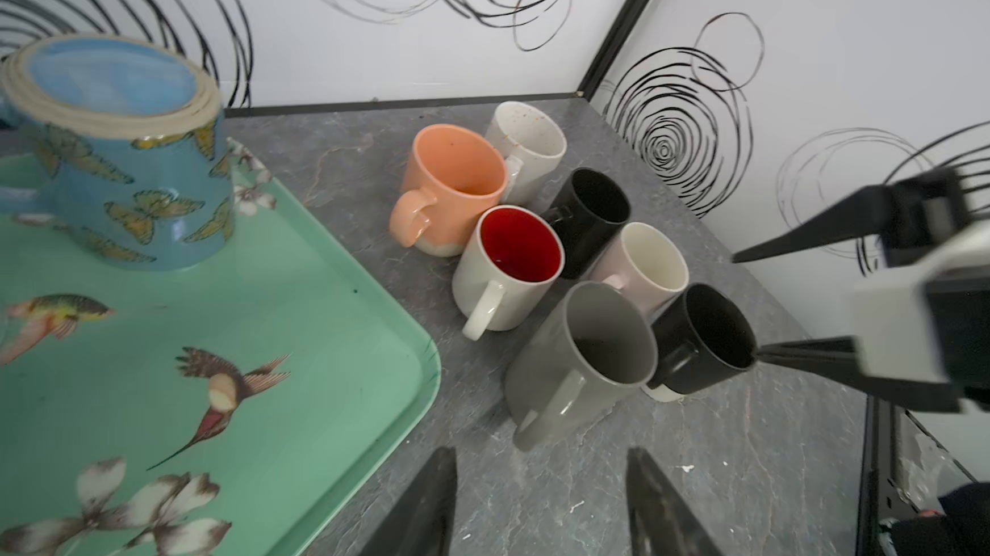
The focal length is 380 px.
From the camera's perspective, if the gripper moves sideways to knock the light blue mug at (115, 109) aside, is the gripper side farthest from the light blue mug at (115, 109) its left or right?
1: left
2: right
2
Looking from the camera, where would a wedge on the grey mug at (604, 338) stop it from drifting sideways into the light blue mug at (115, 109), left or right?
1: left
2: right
1
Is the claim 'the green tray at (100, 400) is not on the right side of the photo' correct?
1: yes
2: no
1
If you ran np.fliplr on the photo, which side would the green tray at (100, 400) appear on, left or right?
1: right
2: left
1
